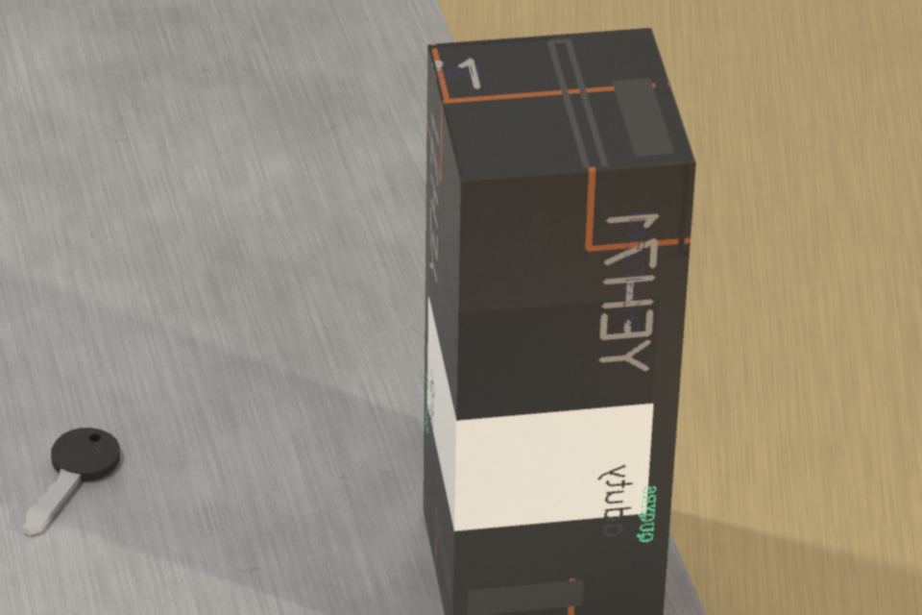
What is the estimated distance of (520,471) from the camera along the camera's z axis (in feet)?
3.354

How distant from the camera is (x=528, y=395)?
1.004m

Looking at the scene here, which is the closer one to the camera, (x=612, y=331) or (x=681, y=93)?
(x=612, y=331)

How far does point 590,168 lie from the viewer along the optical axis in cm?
95.4

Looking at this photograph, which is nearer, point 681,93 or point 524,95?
point 524,95

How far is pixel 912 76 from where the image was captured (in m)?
1.311

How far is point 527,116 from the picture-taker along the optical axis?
0.972 metres

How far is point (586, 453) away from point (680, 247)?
8.0 centimetres

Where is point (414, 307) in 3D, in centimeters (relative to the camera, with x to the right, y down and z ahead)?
(-1.6, 0.0, 119.9)

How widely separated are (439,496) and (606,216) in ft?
0.461

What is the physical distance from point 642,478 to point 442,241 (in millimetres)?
97

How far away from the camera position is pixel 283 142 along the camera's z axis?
1.271 m

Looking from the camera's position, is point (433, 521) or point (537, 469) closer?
point (537, 469)

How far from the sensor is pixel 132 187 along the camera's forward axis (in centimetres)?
124.8

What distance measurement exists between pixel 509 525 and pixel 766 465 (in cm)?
13.7

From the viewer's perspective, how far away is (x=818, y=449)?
3.764 ft

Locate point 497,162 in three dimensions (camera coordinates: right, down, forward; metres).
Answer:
(0.010, -0.040, 0.955)
